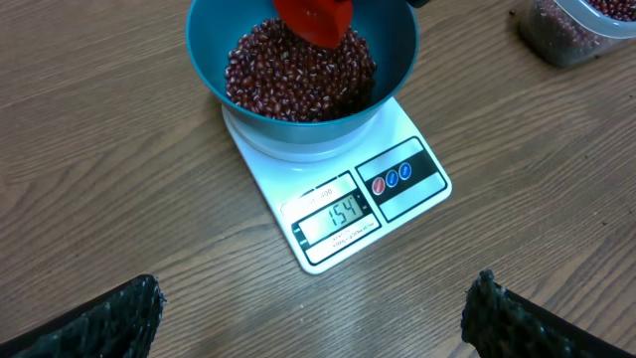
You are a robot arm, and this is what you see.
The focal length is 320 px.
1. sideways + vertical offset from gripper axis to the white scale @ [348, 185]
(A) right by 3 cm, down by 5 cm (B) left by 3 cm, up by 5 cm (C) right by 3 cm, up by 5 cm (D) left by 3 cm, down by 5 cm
(A)
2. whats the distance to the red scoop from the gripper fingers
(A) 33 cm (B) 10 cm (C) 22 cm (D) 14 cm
(C)
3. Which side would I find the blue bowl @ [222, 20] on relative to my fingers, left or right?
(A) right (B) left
(B)
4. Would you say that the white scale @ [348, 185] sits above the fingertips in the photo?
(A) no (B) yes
(B)
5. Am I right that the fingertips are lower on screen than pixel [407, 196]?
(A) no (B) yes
(B)
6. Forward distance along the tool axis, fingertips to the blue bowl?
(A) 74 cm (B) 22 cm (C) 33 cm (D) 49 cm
(B)
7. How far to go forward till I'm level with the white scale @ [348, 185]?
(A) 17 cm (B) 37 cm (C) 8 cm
(A)
